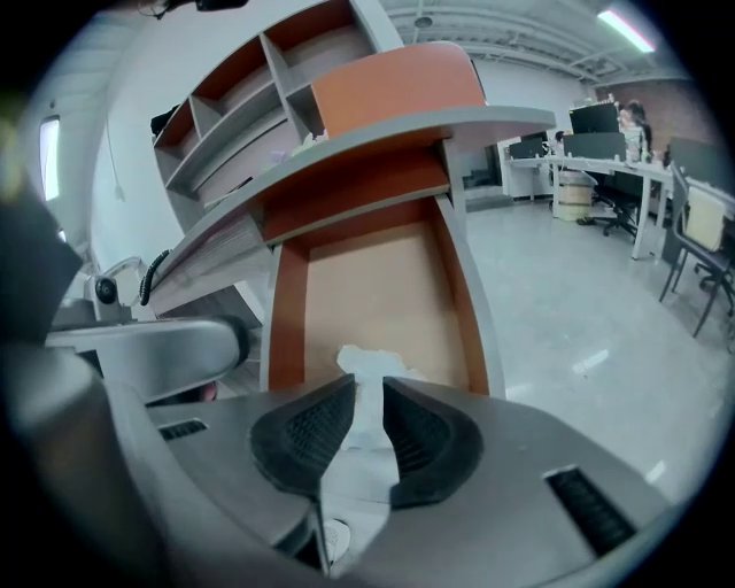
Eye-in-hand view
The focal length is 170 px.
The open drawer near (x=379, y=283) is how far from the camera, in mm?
203 mm
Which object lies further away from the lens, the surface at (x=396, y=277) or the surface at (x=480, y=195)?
the surface at (x=480, y=195)
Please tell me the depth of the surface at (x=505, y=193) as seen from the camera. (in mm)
2404 mm
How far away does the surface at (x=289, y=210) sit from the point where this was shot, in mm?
171 mm
